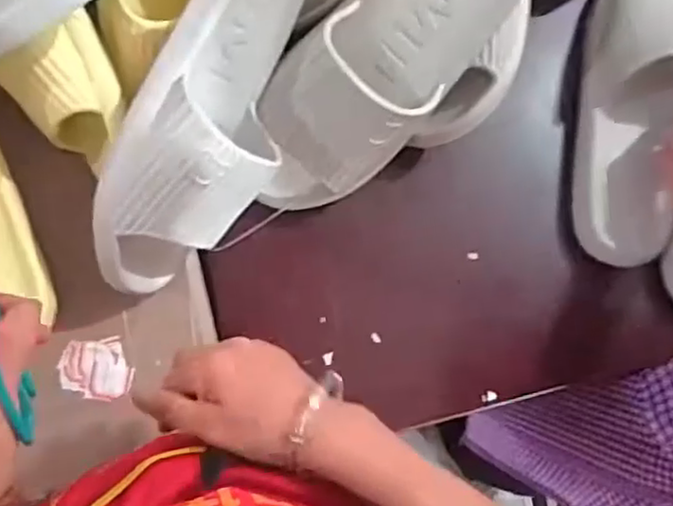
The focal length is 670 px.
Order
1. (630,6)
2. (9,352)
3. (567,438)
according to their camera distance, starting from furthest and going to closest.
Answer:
(567,438) → (630,6) → (9,352)

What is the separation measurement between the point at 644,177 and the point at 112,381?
482 mm

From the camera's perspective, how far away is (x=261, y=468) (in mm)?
373

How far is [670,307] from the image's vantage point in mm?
613

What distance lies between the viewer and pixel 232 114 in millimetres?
491

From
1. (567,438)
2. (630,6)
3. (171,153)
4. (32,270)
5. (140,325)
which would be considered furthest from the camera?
(567,438)

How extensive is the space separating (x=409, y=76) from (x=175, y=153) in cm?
19.5

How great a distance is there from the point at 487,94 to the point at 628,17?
0.156 metres

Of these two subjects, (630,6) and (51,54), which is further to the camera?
(630,6)

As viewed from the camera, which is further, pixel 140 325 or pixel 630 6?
pixel 630 6

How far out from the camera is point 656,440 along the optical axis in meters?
0.584

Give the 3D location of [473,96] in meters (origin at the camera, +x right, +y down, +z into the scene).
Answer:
(0.104, -0.120, 0.544)

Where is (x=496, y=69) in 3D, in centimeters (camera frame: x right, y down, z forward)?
(12.0, -13.9, 54.0)

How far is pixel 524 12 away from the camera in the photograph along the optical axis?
0.541 metres

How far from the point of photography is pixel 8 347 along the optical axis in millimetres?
311

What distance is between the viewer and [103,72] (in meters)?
0.443

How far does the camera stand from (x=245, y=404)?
0.365 meters

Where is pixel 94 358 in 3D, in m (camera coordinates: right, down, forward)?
(-0.189, 0.082, 0.504)

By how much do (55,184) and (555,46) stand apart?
459mm

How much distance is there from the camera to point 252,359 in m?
0.392

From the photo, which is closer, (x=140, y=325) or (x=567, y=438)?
(x=140, y=325)

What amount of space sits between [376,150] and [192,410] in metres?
0.239

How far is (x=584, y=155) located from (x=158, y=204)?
372 mm
